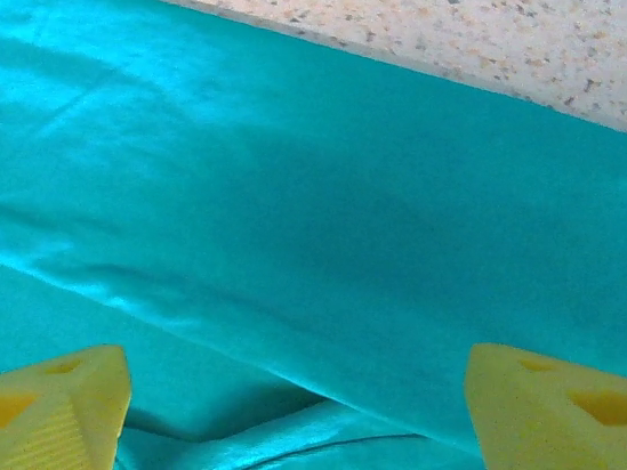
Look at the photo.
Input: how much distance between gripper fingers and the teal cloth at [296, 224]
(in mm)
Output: 65
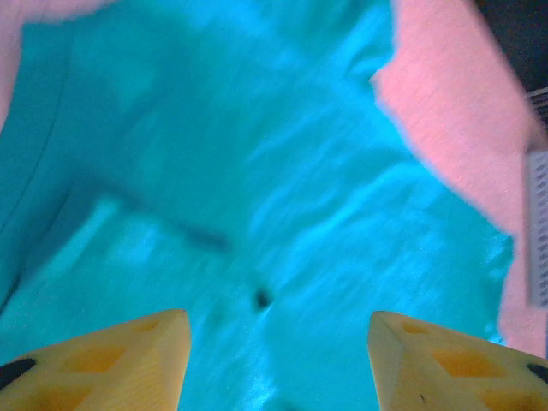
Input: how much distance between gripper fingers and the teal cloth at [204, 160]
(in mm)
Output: 127
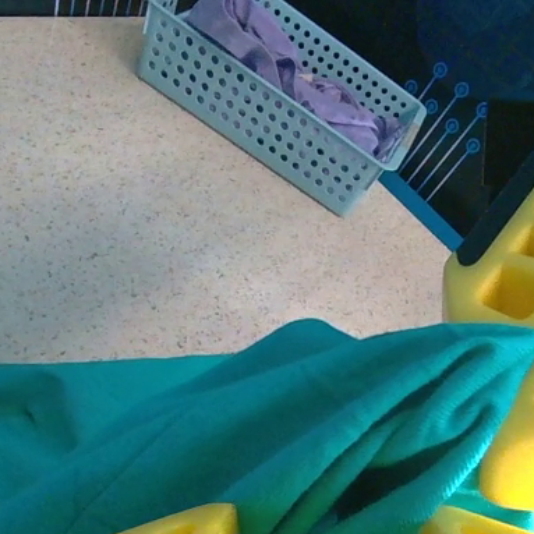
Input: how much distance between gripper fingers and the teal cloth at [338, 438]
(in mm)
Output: 18
